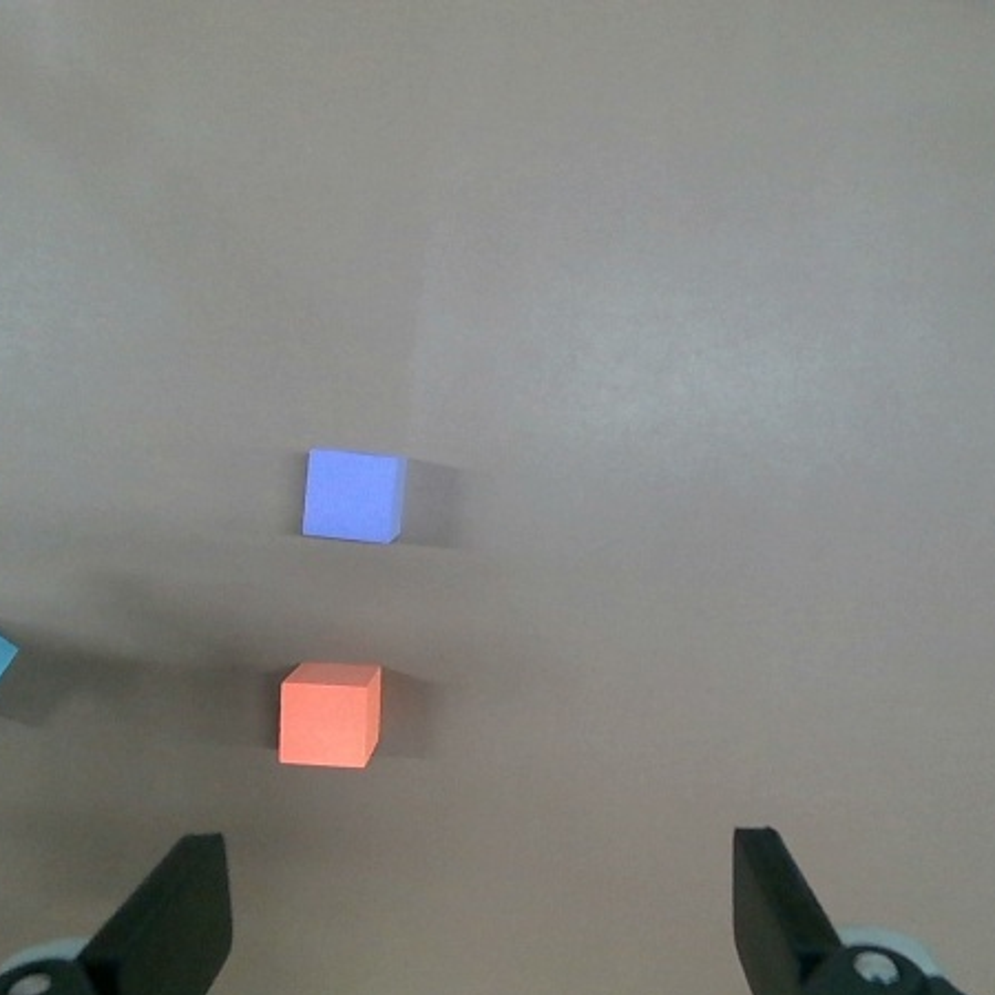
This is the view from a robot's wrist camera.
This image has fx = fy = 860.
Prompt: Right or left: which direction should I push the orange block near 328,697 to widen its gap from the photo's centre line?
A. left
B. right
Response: A

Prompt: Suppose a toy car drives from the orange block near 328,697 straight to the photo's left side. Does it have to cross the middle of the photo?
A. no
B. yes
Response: A

